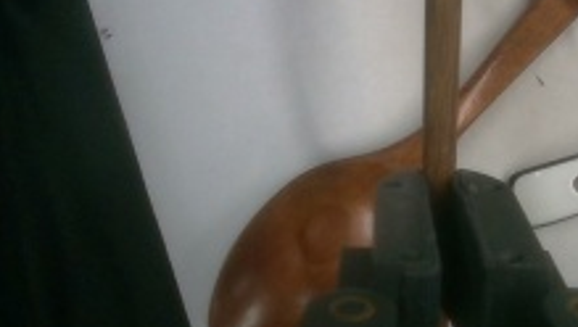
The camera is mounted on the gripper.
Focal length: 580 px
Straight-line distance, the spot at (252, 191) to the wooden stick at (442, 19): 93 millimeters.
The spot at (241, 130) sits 162 millimeters from the camera.
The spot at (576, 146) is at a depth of 161 millimeters.
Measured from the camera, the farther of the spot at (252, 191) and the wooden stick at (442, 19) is the spot at (252, 191).
